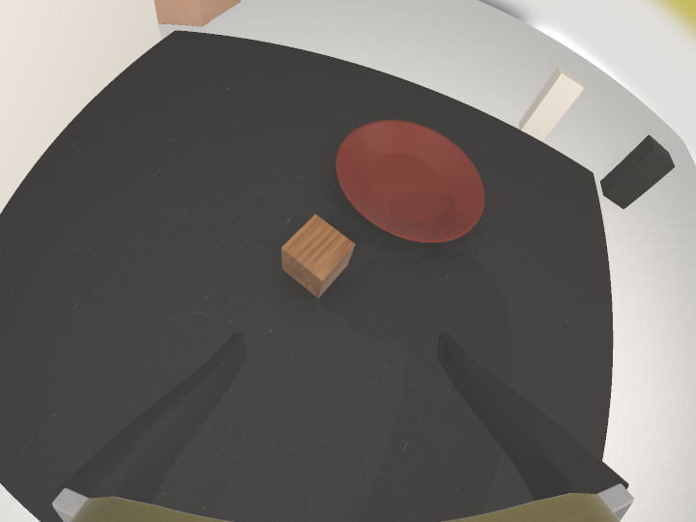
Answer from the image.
[request] What's the remaining forward stroke to the cube?
1: 4.4in
2: 3.1in
3: 2.2in
4: 1.6in
[reply] 1
[request] The plate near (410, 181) sideways from the fingers: how far?
1: 2.9in left
2: 2.9in right
[reply] 2
[request] Quick one: in the hand's frame, is point (257, 143) up or down from the tool line, and how far?
1: 5.0in up
2: 5.0in down
[reply] 1
[request] Camera frame question: should the TCP go up or down to point at the plate?
1: up
2: down
[reply] 1
[request] Distance from the jaw tips to the plate along the approach axis?
1: 17.2in
2: 12.1in
3: 6.0in
4: 8.5in
[reply] 4
[request] Up or down, going by the wrist camera, to point the end effector at the cube?
1: up
2: down
[reply] 1
[request] How far must the end effector move forward until its tips are level with point (194, 478)?
1: 2.3in
2: 0.8in
3: 1.4in
[reply] 3
